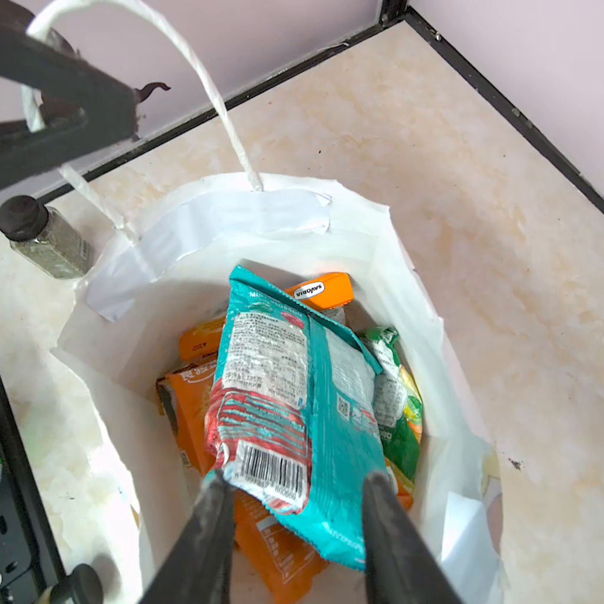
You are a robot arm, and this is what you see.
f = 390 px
Query: Sweeping across the image from its right edge, which of the teal packet located at (x=293, y=440) or the green packet located at (x=399, y=408) would the gripper draw level with first?
Result: the green packet
Query: If the photo were cut vertically halfway between the teal packet located at (x=293, y=440) and the green packet located at (x=399, y=408), would the teal packet located at (x=293, y=440) be on the right or left piece?
Result: left
